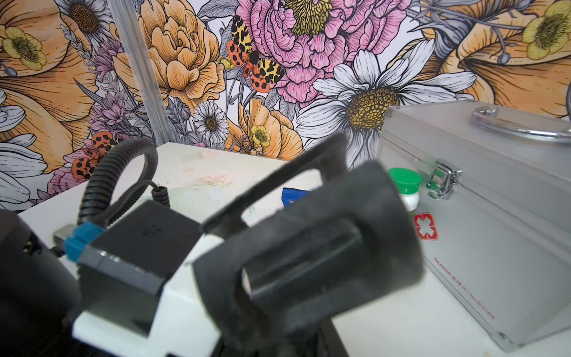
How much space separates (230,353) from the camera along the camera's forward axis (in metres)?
0.062

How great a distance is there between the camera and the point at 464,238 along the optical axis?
0.754ft

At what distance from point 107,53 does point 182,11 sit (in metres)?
0.221

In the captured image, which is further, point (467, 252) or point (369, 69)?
point (369, 69)

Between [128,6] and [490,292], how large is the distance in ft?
2.832

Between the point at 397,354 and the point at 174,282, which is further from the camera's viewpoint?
the point at 397,354

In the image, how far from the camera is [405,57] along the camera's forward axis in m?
0.403

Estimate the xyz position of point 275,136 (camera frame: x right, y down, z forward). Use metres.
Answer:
(-0.026, -0.103, 0.571)

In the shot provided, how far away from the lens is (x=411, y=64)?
1.328 ft

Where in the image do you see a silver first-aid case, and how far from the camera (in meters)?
(508, 205), 0.187 meters

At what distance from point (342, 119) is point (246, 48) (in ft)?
0.885

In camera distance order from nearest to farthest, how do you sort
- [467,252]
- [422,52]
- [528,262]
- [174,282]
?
[174,282]
[528,262]
[467,252]
[422,52]

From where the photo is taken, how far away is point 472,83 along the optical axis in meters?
0.385

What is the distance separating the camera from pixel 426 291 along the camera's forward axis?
24.3cm

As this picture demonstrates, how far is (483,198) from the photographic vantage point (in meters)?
0.207

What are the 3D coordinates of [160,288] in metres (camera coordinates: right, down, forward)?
(-0.039, 0.032, 0.064)

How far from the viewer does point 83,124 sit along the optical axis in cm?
51.2

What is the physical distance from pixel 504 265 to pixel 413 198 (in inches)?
3.85
